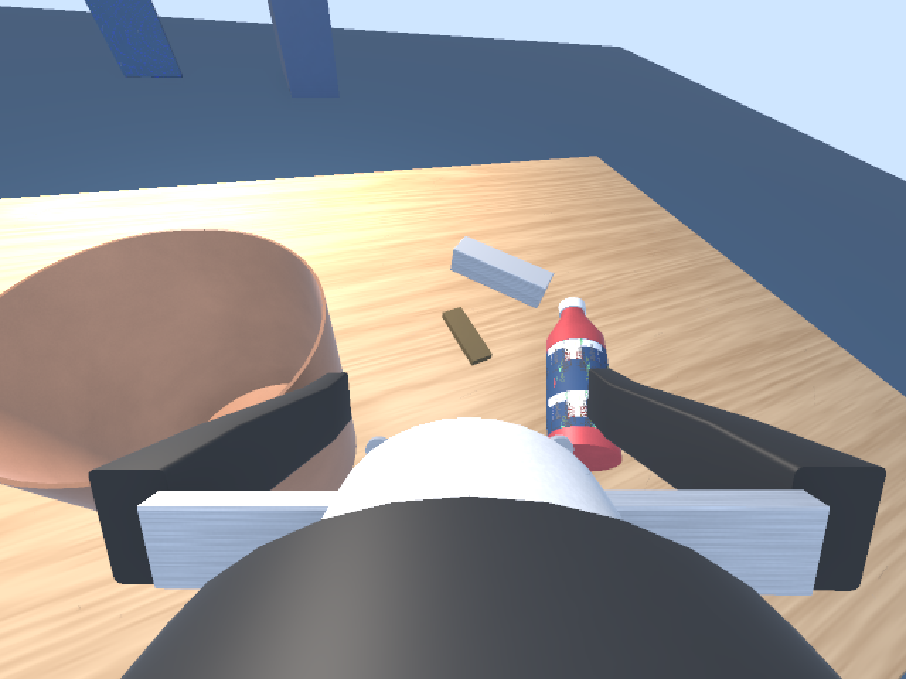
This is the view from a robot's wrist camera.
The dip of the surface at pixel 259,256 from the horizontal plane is 90 deg.
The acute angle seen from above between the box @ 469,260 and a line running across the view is 28 deg.
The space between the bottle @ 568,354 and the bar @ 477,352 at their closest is 5.7 cm.
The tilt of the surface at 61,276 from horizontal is 90 deg.
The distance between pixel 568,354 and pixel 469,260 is 18.0 cm.
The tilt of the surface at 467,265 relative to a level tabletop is 90 deg.
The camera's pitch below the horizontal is 52 deg.
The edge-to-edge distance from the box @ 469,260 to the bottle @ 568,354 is 2.3 cm.
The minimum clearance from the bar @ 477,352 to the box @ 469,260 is 6.0 cm.
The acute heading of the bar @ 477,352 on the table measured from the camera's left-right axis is 63 deg.
